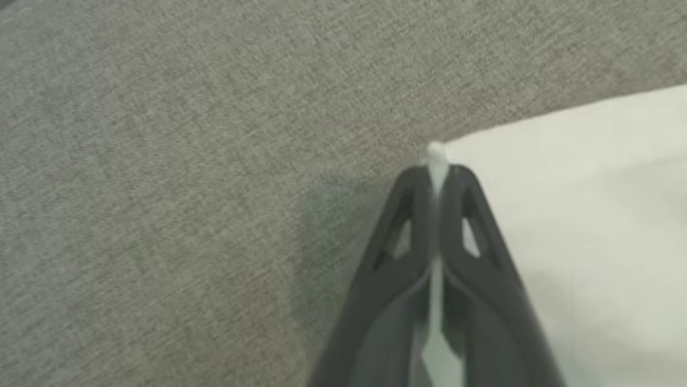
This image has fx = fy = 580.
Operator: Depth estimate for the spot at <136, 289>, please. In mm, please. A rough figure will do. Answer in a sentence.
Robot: I'd say 148 millimeters.
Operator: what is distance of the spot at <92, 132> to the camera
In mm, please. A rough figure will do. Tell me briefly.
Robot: Looks like 162 millimeters.
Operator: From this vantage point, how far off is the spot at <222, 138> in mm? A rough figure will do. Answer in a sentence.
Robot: The spot at <222, 138> sits about 155 millimeters away.
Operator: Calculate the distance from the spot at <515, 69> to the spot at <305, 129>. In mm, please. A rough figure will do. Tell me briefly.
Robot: Around 58 millimeters, point to point.
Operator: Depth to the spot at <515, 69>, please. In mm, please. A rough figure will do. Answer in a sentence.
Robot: It's about 149 millimeters away.
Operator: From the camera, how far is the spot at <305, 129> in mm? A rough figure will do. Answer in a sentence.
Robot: I'd say 152 millimeters.
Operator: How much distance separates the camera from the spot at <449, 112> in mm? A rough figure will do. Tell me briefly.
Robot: Approximately 148 millimeters.
